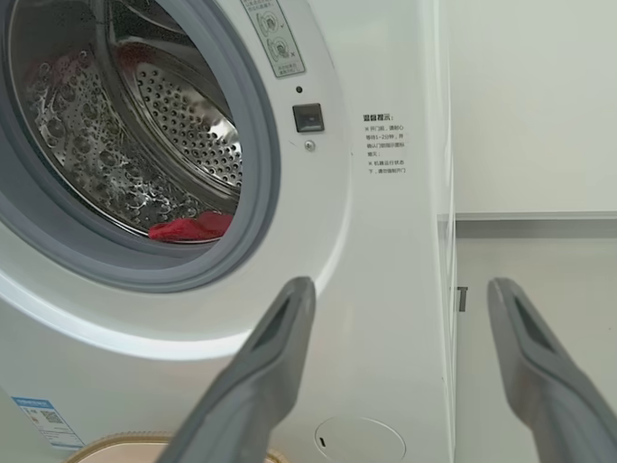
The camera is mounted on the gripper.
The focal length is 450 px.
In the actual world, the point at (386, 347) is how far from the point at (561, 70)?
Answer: 656 millimeters
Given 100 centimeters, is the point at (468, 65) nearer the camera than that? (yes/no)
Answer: yes
